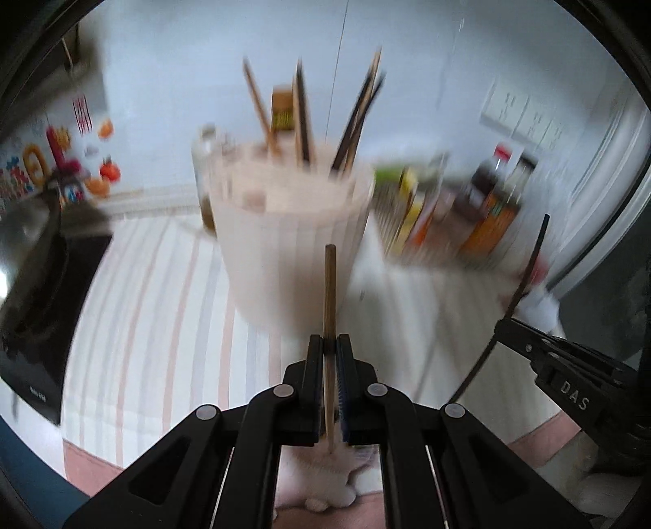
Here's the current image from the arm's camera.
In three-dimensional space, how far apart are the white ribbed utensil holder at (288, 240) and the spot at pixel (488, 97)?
437 millimeters

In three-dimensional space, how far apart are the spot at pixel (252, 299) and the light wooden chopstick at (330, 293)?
170 millimeters

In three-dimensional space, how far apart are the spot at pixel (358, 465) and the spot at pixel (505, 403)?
278 millimeters

